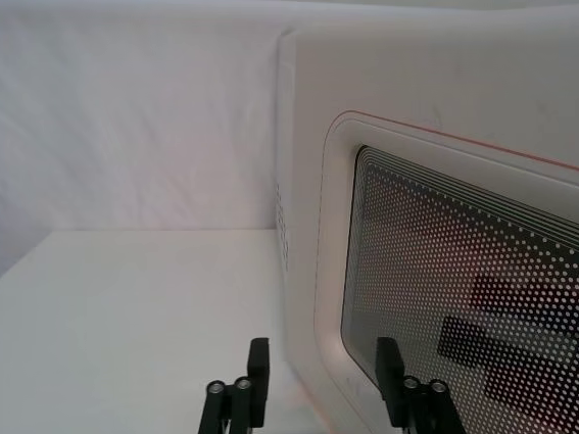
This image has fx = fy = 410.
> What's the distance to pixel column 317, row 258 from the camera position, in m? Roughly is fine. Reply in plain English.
The distance from the camera to pixel column 317, row 258 is 0.26 m.
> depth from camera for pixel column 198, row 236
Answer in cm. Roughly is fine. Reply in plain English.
The distance from the camera to pixel column 198, row 236 is 55 cm.
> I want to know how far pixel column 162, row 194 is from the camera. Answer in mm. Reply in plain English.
The depth of pixel column 162, row 194 is 550 mm.
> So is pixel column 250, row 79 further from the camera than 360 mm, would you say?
Yes
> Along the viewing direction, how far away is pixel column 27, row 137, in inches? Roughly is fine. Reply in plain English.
The estimated depth of pixel column 27, row 137 from the camera is 20 in.
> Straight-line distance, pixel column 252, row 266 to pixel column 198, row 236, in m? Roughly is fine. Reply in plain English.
The straight-line distance between pixel column 252, row 266 and pixel column 198, row 236 is 0.11 m.
